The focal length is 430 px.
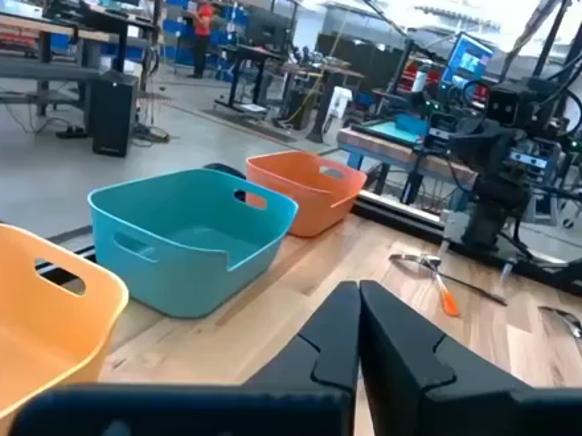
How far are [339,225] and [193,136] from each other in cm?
406.9

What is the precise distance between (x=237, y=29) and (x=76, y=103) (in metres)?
2.458

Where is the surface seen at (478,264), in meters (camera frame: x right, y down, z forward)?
(0.310, 0.078, 0.685)

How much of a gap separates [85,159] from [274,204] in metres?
3.147

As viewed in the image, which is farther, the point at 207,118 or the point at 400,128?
the point at 207,118

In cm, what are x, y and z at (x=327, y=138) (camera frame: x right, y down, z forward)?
(47.3, -101.7, 546.8)

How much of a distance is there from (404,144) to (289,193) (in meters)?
1.328

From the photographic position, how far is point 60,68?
343.6cm

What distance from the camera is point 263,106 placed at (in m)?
5.800

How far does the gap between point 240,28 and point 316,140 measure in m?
1.691

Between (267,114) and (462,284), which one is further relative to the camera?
(267,114)

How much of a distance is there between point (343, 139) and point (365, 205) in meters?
1.110

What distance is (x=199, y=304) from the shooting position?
389 millimetres

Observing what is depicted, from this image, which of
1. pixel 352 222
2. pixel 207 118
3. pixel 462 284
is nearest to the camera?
pixel 462 284

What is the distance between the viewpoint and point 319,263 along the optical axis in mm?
557

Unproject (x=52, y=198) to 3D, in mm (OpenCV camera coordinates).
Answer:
(-1356, -108, 2542)

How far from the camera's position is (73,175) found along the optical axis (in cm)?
295.1

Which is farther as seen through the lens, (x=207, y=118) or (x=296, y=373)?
(x=207, y=118)

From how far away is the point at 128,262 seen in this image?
0.391m

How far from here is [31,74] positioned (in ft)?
10.572

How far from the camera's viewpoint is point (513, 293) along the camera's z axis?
0.607 meters

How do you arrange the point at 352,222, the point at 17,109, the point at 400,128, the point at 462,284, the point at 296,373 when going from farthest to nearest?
the point at 17,109
the point at 400,128
the point at 352,222
the point at 462,284
the point at 296,373

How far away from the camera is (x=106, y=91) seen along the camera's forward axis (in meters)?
3.386
